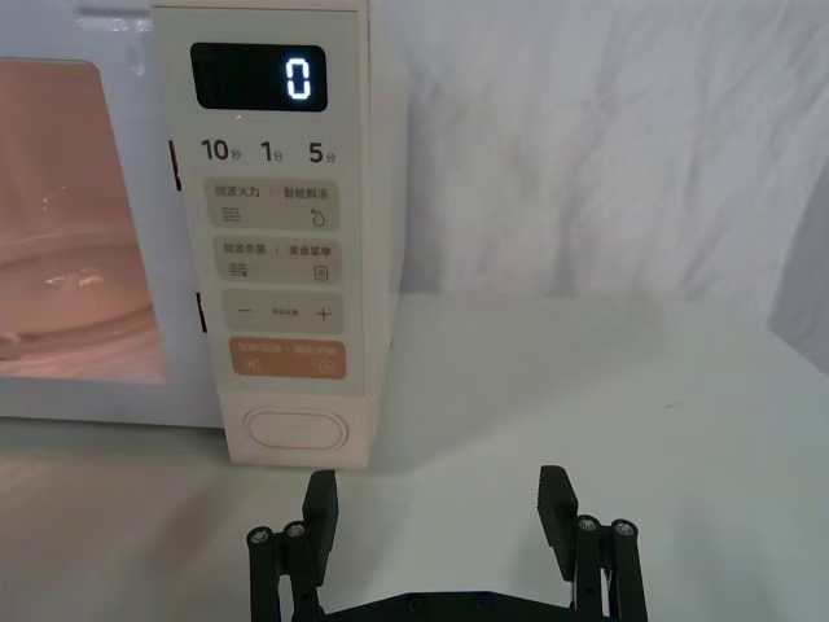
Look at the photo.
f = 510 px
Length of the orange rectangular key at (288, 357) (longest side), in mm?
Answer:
59
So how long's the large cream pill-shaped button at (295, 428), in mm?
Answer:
58
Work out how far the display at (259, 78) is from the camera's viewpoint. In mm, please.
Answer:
200
